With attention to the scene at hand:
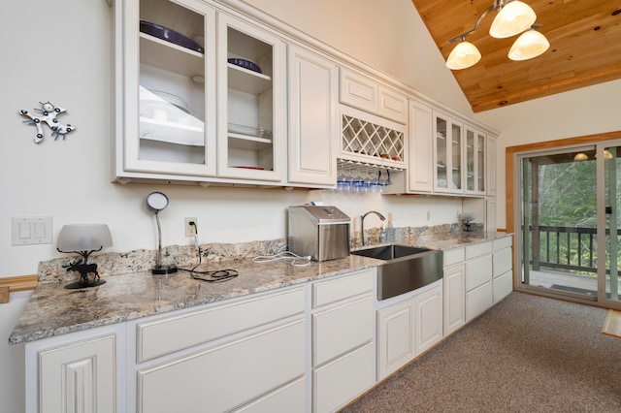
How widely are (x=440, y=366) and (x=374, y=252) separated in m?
0.96

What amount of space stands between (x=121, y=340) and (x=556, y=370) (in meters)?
2.76

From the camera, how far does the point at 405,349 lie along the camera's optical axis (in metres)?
1.88

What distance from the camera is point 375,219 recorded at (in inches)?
105

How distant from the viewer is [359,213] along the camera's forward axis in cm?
250

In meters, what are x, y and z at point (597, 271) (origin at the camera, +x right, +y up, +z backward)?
(3.49, -0.80, -3.25)

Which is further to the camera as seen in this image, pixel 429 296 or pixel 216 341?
pixel 429 296

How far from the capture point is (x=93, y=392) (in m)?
0.82

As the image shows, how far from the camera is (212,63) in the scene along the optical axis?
4.54 feet

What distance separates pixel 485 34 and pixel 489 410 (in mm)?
3614

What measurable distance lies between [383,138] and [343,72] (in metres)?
0.65

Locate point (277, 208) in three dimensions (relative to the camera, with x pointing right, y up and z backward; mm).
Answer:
(-238, -18, -1952)

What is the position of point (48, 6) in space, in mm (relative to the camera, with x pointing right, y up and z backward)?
(-1204, 919, -1222)

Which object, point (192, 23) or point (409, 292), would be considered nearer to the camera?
point (192, 23)

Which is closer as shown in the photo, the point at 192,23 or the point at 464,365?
the point at 192,23

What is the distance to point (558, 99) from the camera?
3.39 meters

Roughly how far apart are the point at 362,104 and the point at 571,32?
2630 mm

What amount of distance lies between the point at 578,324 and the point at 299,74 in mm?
3621

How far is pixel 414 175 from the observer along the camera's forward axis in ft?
8.33

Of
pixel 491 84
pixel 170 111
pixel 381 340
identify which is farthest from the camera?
pixel 491 84

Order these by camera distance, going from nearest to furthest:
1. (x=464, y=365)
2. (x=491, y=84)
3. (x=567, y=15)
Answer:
(x=464, y=365) → (x=567, y=15) → (x=491, y=84)

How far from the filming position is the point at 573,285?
3.45m

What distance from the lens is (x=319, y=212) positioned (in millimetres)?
1742
